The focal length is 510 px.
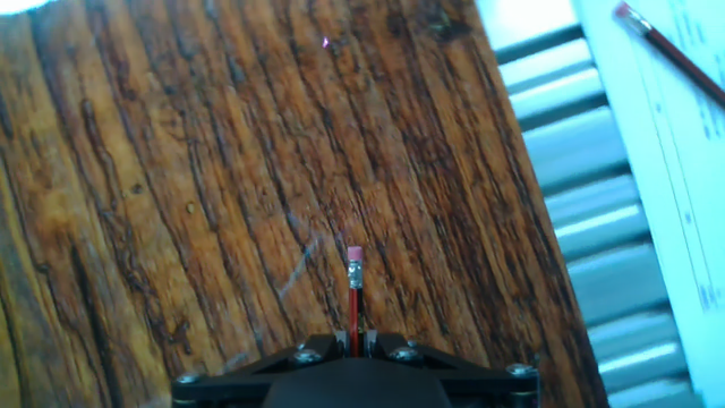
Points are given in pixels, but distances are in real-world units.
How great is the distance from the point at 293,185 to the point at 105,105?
0.117 metres

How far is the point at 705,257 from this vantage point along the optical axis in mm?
280

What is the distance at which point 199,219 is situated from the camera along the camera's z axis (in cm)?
29.2

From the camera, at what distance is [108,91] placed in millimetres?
293

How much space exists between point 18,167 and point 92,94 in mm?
61

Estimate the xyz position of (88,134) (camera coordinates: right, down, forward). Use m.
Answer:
(-0.159, -0.037, 0.294)

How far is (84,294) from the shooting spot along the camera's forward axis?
11.68 inches

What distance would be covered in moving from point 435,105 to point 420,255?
3.31 inches

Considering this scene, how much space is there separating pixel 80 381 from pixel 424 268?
20.9 centimetres

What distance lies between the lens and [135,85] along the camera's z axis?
293 mm

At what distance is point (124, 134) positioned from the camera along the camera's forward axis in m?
0.294

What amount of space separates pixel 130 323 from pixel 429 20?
0.241m

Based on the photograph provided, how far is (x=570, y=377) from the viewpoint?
28.5cm

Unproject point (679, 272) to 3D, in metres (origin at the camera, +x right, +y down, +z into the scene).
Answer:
(0.171, 0.040, 0.281)

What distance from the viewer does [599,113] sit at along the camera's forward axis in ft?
0.927

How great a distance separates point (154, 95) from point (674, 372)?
0.330m

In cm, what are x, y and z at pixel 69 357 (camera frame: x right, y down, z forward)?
(-17.2, 9.2, 29.8)

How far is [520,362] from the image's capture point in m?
0.286
